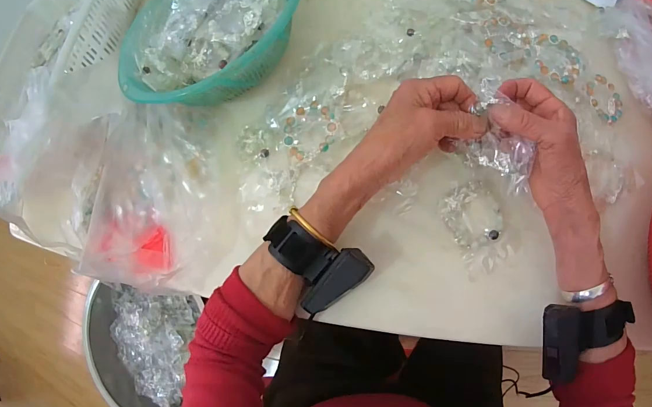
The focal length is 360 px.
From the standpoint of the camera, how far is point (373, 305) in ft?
1.085

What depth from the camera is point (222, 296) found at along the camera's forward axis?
298mm

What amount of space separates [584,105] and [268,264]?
1.229 ft

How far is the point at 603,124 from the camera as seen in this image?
307mm

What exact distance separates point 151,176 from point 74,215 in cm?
15.4

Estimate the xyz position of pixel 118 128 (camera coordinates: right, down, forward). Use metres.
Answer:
(-0.231, -0.086, 0.344)

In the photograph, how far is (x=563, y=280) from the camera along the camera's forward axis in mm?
260

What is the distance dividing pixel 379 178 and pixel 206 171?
8.36 inches

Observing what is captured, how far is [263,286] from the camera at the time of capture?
0.967 ft

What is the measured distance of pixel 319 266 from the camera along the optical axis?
0.311 m

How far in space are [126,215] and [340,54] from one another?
319mm

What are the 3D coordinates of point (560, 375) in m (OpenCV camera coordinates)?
(0.198, 0.144, 0.230)

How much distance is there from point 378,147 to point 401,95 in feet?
0.159

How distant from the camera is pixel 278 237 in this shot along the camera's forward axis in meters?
0.296

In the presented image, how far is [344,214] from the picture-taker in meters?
0.298

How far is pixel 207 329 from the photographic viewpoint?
29.1cm

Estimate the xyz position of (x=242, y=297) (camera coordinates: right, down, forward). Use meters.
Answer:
(-0.072, 0.078, 0.290)
